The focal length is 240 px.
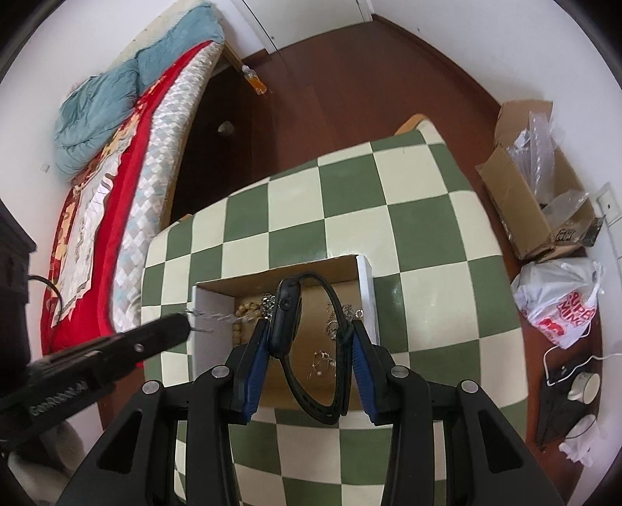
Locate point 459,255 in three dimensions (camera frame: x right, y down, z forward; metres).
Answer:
(0.153, -0.010, 0.210)

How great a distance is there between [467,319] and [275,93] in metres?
1.441

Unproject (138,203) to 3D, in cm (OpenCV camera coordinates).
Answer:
(-43.3, -15.5, 48.1)

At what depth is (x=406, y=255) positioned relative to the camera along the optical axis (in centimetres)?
23.2

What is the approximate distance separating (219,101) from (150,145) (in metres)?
1.145

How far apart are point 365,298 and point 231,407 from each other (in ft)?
0.407

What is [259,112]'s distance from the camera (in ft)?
3.649

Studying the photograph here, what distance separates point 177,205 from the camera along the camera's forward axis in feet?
3.707

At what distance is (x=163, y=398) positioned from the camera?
62mm

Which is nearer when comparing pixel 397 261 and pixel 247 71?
pixel 397 261

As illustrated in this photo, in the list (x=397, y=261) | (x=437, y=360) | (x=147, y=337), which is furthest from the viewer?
(x=397, y=261)

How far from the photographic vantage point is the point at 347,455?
0.637 ft

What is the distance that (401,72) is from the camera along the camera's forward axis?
0.848 meters

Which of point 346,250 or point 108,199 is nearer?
point 346,250

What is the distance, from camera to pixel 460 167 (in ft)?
2.128

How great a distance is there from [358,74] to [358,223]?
117.9 centimetres

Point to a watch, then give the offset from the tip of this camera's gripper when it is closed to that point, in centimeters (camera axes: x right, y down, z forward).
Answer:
(285, 317), offset (-1.2, -1.2, -2.0)

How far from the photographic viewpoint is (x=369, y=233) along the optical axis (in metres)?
0.253
